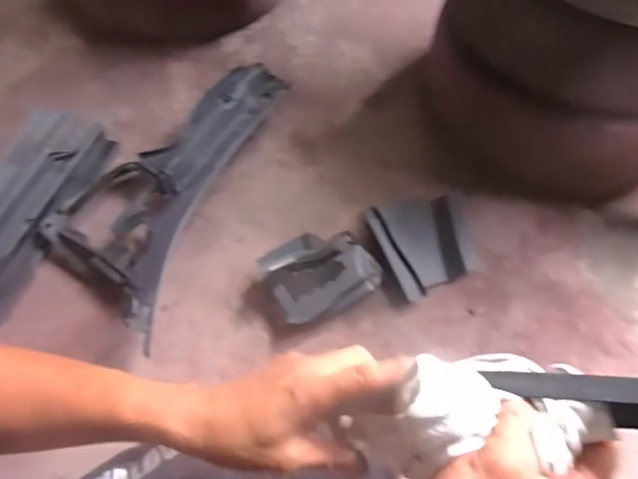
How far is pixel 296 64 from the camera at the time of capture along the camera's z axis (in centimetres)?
118.3

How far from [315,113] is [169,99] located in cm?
34.0

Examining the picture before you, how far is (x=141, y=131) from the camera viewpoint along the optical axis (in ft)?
3.646

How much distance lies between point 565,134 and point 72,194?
918 mm

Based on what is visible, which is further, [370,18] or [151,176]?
[370,18]

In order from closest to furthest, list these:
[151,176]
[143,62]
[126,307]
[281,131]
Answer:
[126,307]
[151,176]
[281,131]
[143,62]

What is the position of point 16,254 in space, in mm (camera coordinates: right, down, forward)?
(-548, 28, 904)

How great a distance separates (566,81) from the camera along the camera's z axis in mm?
822

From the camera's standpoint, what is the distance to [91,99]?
3.782 ft

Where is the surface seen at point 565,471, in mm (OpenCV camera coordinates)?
(138, 130, 281)

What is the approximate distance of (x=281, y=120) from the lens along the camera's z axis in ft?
3.580

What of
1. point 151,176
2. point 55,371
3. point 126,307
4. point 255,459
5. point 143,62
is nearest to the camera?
point 255,459

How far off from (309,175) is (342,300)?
29.8 cm

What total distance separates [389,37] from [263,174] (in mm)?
495

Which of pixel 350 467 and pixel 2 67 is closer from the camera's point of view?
pixel 350 467

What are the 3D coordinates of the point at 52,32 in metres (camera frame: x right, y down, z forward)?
(-0.645, -0.499, 1.207)

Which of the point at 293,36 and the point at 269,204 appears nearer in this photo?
the point at 269,204

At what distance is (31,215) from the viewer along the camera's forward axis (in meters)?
0.919

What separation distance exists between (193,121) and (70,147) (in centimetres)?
24.2

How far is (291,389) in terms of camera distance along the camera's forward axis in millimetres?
355

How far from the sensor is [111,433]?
1.210ft

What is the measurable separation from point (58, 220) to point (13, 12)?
2.166 ft

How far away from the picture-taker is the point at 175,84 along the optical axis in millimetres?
1166
